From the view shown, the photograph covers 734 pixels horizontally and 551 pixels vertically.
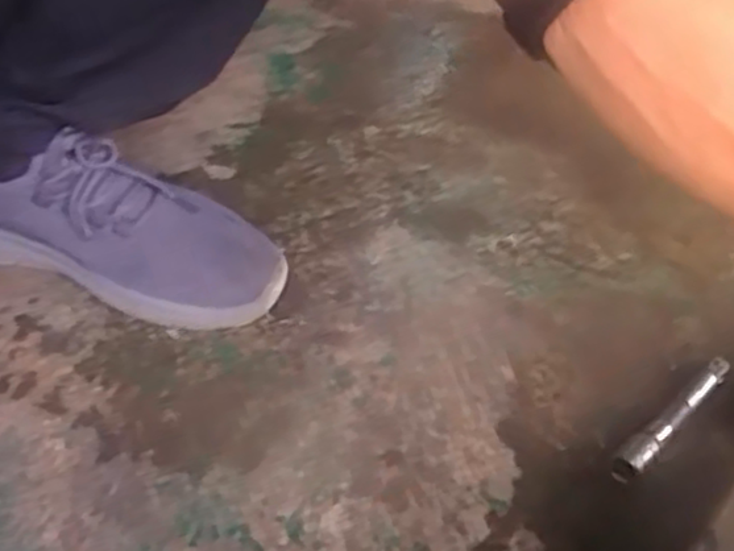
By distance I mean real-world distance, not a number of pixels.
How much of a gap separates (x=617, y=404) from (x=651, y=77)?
0.332m

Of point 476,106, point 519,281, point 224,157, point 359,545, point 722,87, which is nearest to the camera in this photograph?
point 722,87

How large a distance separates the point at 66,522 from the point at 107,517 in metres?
0.021

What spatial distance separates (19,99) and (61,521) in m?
0.233

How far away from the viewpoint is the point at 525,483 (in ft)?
1.661

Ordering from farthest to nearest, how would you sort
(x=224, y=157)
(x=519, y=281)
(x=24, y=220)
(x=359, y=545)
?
(x=224, y=157), (x=519, y=281), (x=24, y=220), (x=359, y=545)

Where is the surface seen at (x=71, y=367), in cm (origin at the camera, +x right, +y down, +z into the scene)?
(-18.3, 5.7, 54.4)

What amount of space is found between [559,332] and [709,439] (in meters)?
0.119

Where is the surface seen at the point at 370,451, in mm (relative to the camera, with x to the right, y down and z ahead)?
(2, 105, 516)

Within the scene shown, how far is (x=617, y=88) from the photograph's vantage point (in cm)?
26.6

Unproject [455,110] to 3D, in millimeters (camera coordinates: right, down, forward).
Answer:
(79, -148, 768)

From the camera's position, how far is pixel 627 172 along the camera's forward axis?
2.355ft

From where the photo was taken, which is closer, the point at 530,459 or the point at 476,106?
the point at 530,459

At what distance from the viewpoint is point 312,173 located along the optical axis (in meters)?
0.694

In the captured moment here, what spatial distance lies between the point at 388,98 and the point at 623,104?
1.644ft

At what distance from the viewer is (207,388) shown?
0.543 m

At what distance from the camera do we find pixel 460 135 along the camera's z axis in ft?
2.463

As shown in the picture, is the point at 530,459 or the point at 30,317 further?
the point at 30,317

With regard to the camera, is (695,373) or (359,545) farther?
(695,373)

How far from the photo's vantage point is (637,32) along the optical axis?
25.5cm

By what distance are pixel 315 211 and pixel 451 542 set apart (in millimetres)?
281

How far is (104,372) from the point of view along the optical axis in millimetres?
543

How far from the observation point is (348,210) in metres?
0.660
